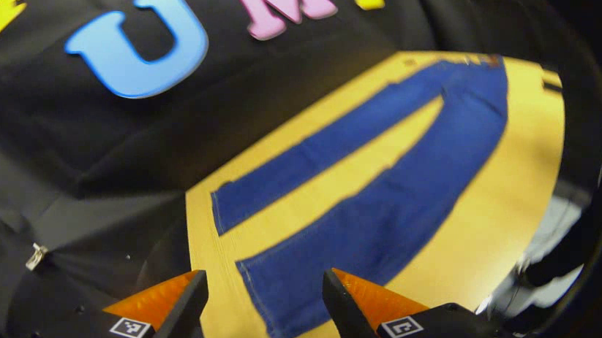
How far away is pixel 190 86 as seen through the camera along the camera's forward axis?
480 mm

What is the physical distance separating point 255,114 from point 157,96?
0.926 feet

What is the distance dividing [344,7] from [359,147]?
1.832 feet

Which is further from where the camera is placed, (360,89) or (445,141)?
(360,89)

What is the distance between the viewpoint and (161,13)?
1.113 feet

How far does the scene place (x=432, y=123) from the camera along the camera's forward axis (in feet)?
1.535

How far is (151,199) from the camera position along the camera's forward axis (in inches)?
23.70

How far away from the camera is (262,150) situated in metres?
0.696

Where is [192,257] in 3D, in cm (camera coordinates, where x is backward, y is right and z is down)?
(-43.7, -22.9, 22.1)

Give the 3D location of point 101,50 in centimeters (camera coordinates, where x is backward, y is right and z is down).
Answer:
(-29.9, -41.4, -29.9)

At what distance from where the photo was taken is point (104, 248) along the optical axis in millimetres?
456

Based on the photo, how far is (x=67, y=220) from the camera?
37.6cm

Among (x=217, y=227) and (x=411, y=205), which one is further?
(x=217, y=227)

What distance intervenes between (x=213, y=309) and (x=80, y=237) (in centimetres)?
46.7

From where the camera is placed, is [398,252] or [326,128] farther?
[326,128]

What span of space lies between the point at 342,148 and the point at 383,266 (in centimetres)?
33.4

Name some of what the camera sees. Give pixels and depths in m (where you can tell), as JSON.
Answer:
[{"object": "yellow table", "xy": [477, 222]}, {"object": "blue jeans", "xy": [375, 193], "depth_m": 0.392}]

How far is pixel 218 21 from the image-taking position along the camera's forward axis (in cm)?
42.8
